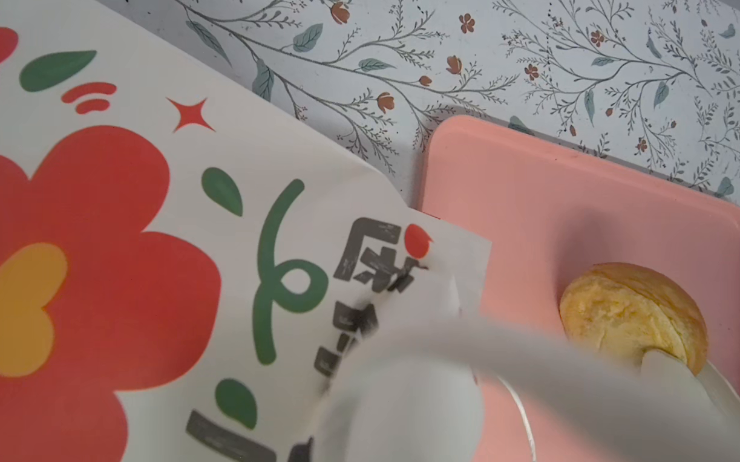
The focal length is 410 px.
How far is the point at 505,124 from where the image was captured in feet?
1.235

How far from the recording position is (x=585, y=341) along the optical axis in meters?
0.348

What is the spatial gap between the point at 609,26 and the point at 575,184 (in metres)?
0.162

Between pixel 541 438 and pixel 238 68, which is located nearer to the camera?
pixel 238 68

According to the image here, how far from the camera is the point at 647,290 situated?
1.056 feet

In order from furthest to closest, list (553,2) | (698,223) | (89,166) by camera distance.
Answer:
(698,223) → (553,2) → (89,166)

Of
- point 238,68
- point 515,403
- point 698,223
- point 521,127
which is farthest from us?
point 698,223

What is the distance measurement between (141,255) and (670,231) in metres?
0.473

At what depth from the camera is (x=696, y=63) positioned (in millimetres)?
481

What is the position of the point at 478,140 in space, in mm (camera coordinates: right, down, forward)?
(87, -71, 358)

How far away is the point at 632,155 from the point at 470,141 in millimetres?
187

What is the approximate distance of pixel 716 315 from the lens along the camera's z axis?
45.1 centimetres

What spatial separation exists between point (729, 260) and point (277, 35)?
49.0 centimetres

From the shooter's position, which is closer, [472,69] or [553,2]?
[472,69]

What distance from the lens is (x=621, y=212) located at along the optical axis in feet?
1.358

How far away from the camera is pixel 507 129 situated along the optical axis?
35.8cm

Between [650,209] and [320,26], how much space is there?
34.9cm

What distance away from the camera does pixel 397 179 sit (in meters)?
0.331

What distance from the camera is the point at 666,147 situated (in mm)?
452

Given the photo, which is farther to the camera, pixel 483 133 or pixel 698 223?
pixel 698 223

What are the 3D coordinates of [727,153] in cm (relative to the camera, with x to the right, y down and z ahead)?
(37.3, -7.6, 48.7)

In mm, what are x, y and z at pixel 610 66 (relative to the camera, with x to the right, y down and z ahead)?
(230, -150, 433)

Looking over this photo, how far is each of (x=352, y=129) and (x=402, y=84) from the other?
5.9 centimetres
